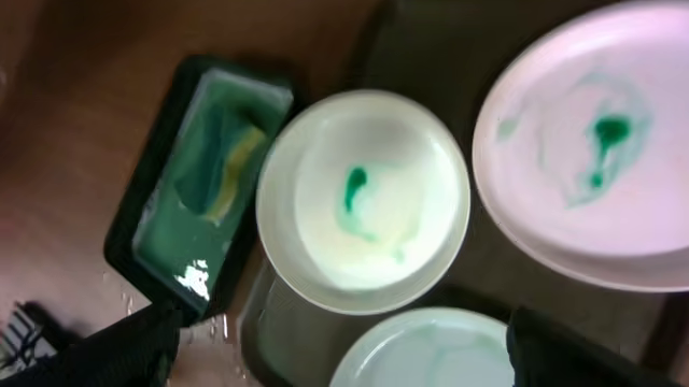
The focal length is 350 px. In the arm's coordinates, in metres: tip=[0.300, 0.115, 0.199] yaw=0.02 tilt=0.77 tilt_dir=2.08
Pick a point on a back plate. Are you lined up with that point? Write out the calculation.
Back plate: pixel (594, 145)
Where the gripper would land, going straight down: (450, 291)
Offset right in the picture ≈ 0.108 m
Offset up in the picture ≈ 0.104 m
Picture right, in the arm's axes = (cos(yaw), sin(yaw)) = (cos(0.02), sin(0.02)) = (1.000, 0.020)
Picture up, in the arm's axes = (-sin(yaw), cos(yaw)) = (-0.020, 1.000)
Move = offset right × picture right + offset up × picture up = 0.108 × (1.000, 0.020) + 0.104 × (-0.020, 1.000) = (0.106, 0.106) m
Goal = tip + move = (0.300, 0.115) + (0.106, 0.106) = (0.406, 0.221) m
Distance to move = √(0.106² + 0.106²) = 0.150 m
Lined up (within 0.02 m)? 0.150 ≥ 0.02, so no
